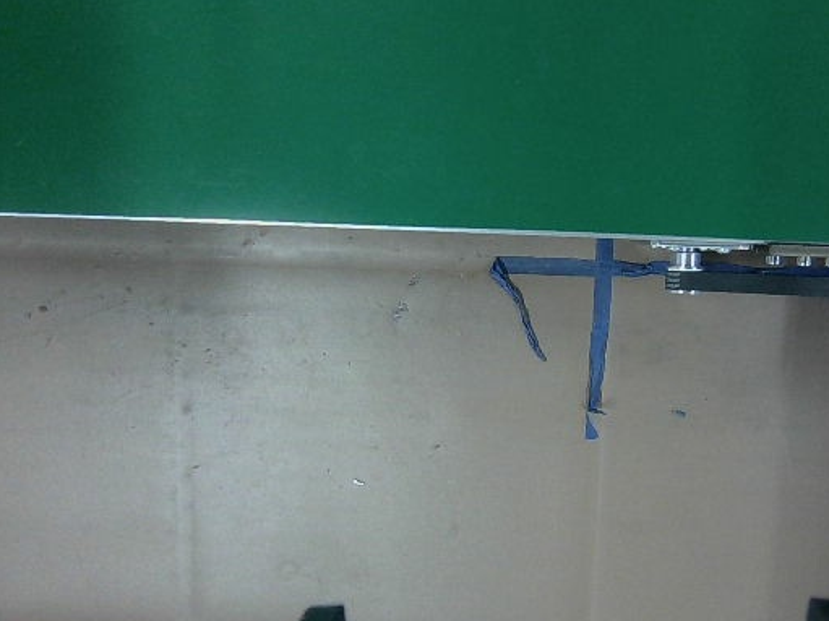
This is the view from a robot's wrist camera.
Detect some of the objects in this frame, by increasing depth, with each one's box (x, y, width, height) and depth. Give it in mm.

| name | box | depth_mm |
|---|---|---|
| blue tape | [586, 238, 29, 201] | 437 |
| blue tape | [490, 258, 57, 104] | 440 |

